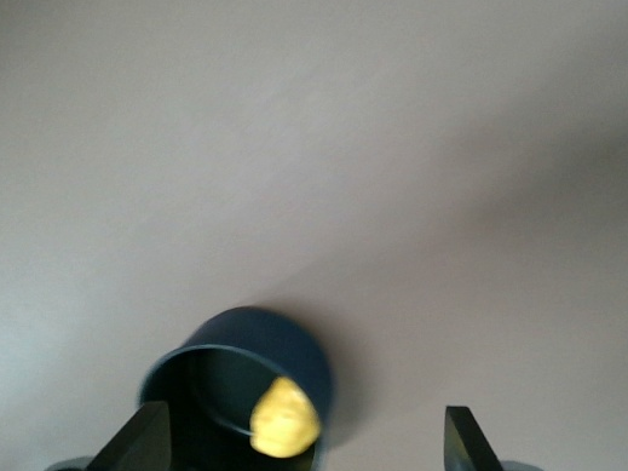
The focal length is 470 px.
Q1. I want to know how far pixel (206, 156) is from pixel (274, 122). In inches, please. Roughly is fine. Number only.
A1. 3

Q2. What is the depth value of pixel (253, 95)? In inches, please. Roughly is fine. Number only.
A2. 16

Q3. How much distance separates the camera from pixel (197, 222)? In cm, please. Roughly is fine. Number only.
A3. 45

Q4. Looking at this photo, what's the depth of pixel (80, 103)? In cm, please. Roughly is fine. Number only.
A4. 45

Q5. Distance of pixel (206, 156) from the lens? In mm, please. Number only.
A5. 431

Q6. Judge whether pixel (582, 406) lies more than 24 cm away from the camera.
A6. yes

